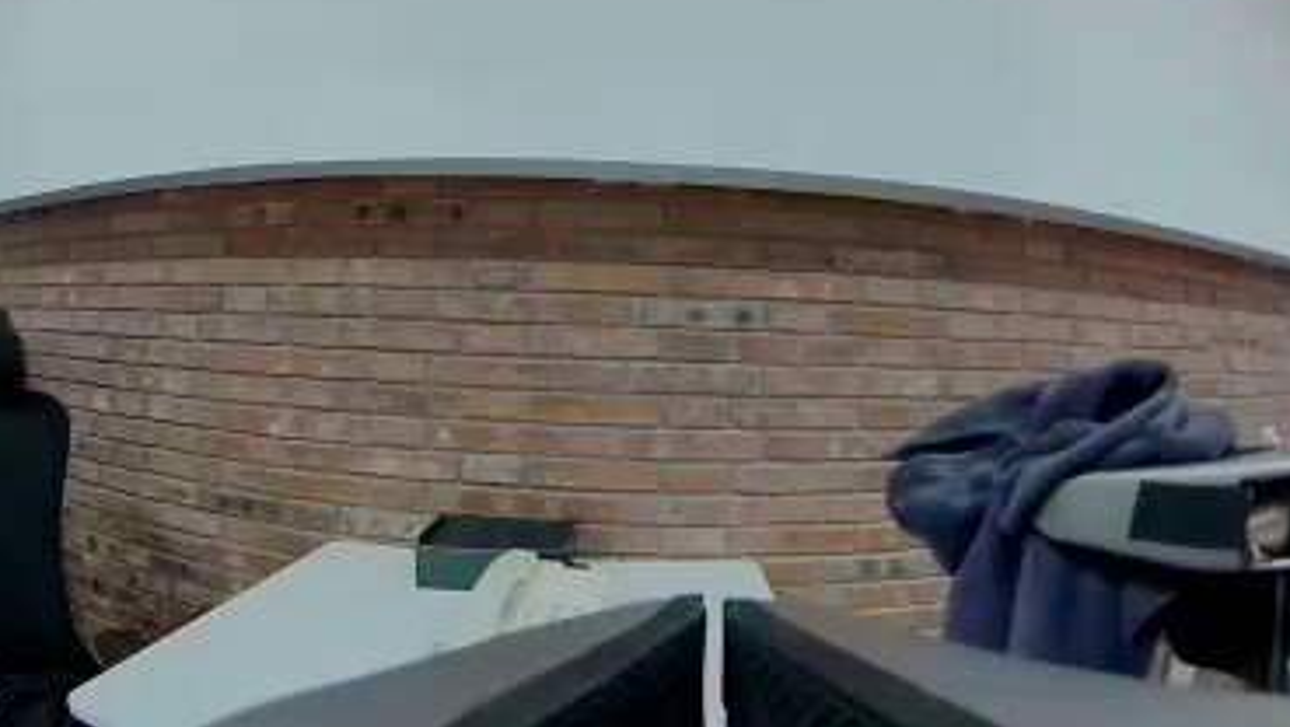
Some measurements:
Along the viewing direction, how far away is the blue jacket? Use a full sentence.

Along the camera's viewing axis, the blue jacket is 194 mm out.

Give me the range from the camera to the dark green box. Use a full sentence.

Judging by eye, the dark green box is 736 mm from the camera.

